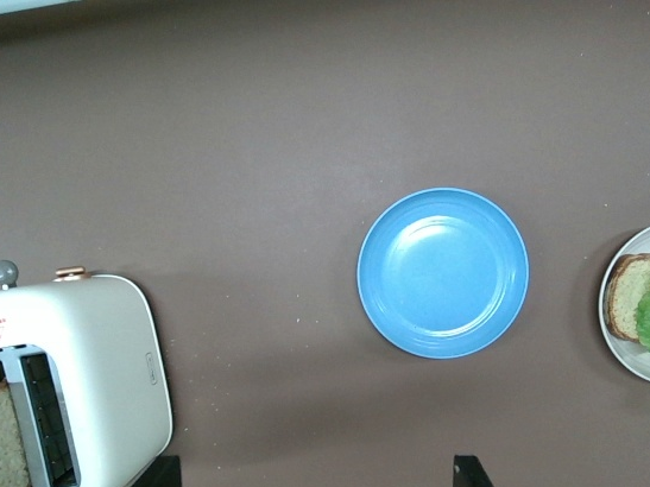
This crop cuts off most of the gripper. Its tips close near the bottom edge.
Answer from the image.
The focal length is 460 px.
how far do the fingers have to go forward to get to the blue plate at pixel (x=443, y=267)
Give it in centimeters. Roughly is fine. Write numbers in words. thirty-nine centimetres
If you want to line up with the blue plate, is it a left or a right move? right
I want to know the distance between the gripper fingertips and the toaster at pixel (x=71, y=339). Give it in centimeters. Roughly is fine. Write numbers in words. thirty-four centimetres
